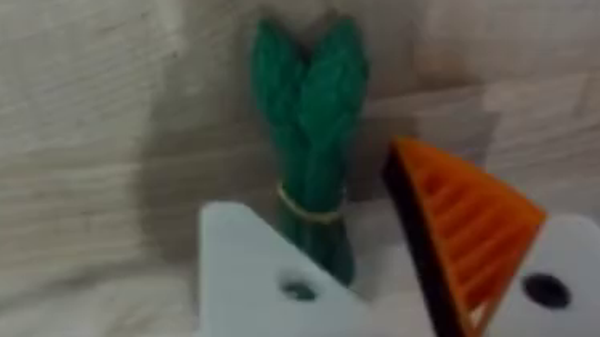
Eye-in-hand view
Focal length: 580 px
Q1. How much distance separates the camera from the surface at 52,198?
A1. around 16.3 cm

Q2. Distance from camera to the surface at 23,158: does it exceed 36 cm?
A2. nope

Q3. Could you estimate how far the surface at 114,203 is from the camera?
A3. around 16.9 cm

Q4. Checking: how far is the surface at 105,177 from my camera right now?
A4. around 16.4 cm

